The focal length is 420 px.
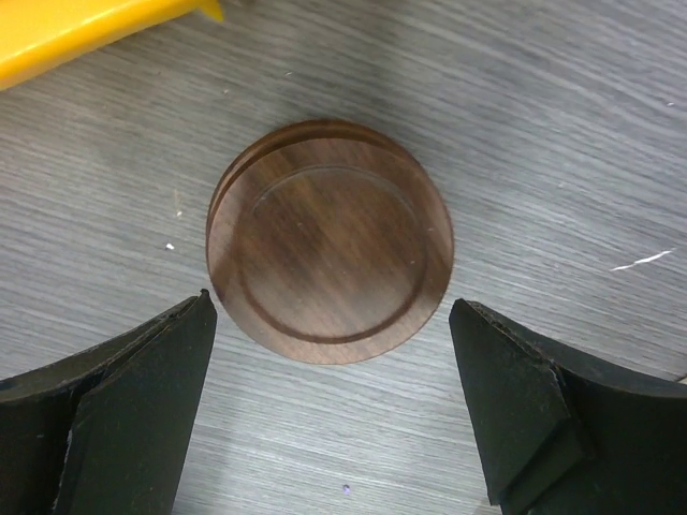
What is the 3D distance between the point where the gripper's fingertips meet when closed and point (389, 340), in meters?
0.029

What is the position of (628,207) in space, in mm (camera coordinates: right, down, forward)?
(111, -20, 163)

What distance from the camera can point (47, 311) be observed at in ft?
0.571

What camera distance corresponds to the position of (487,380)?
11.6 centimetres

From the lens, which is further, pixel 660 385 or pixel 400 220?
pixel 400 220

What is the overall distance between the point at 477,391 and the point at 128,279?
0.138m

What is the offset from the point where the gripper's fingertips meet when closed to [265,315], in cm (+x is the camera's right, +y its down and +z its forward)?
(-2.7, 0.3, 1.2)

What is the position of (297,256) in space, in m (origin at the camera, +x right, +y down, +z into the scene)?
(-0.017, -0.001, 0.153)

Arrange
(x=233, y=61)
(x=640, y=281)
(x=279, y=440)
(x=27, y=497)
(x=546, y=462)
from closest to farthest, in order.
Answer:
1. (x=27, y=497)
2. (x=546, y=462)
3. (x=233, y=61)
4. (x=640, y=281)
5. (x=279, y=440)

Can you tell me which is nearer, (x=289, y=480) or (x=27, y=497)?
(x=27, y=497)

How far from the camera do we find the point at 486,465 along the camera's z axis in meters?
0.118

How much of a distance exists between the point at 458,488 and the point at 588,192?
0.517 ft

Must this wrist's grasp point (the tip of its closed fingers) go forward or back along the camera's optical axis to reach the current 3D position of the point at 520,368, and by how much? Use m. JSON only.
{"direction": "back", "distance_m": 0.053}

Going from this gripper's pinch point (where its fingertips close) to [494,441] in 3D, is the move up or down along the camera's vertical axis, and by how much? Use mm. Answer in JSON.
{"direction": "down", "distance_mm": 30}

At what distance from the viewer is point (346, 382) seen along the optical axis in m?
0.189

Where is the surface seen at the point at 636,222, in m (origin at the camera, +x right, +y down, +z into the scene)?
(0.115, -0.015, 0.165)

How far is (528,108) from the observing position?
0.149m

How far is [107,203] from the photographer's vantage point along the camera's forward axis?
158 mm

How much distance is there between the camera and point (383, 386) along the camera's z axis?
191 mm

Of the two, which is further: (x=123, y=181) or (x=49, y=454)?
(x=123, y=181)

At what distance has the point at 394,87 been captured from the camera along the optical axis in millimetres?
145

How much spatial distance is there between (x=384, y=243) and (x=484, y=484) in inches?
5.83

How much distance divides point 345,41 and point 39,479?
13.9cm

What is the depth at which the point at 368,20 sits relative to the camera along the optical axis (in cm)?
13.8

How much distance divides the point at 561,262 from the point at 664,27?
8.7 cm

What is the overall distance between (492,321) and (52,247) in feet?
0.539

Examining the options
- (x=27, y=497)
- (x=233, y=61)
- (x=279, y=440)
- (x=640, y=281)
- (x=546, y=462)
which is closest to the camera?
(x=27, y=497)
